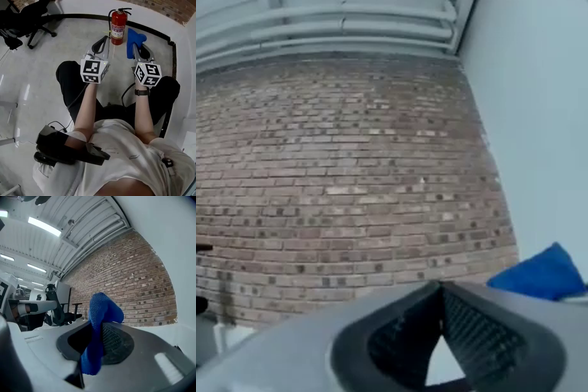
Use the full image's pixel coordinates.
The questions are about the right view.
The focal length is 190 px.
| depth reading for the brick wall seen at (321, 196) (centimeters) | 102.5 |
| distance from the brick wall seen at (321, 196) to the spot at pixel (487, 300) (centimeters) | 103.8 |
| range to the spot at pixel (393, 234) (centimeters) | 96.5 |
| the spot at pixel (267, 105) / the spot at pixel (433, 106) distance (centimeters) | 123.1 |
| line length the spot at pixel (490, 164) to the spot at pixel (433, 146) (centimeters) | 39.6 |
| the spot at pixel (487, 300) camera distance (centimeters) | 7.6 |
